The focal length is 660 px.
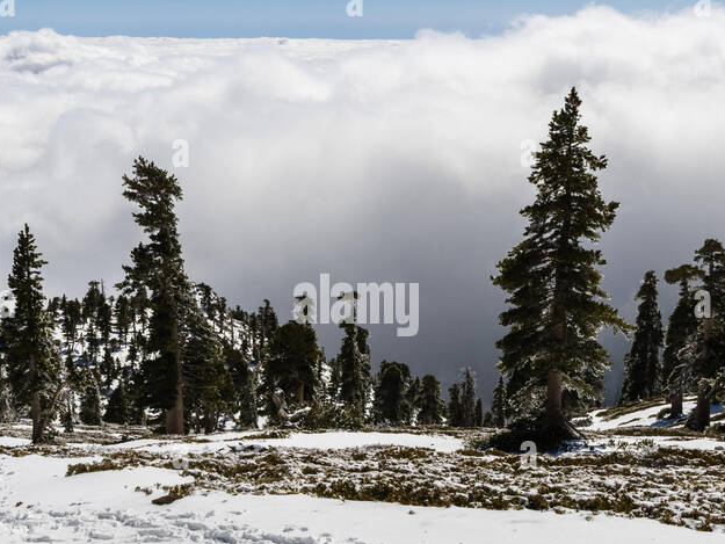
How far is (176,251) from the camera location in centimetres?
3897

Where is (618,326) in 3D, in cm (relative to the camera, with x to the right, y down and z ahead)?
(1168, 263, 2993)

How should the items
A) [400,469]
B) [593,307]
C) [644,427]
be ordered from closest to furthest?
[400,469], [593,307], [644,427]

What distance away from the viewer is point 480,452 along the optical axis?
94.0 ft

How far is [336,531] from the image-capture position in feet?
46.9

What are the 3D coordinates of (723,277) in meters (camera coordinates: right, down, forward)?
(23.23, 0.61, 42.80)

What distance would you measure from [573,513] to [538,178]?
19.5m

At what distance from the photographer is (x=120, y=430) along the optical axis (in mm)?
62389

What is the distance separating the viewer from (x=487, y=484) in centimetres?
1899

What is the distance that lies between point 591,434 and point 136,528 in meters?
27.2

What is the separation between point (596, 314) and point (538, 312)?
259cm

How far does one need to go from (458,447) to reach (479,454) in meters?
3.08

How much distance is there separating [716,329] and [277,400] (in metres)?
34.2

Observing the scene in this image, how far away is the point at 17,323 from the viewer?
40593 millimetres

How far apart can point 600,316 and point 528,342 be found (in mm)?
3440

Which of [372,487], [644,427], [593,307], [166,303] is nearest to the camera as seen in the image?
[372,487]

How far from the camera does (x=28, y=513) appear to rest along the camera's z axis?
1707 cm

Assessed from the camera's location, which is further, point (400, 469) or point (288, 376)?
point (288, 376)

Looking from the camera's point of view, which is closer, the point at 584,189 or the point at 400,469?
the point at 400,469

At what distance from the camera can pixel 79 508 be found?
683 inches

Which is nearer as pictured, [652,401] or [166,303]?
[166,303]

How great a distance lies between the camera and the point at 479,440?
110 feet

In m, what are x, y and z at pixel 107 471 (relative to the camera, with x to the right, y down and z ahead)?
(-9.06, 7.14, 22.46)
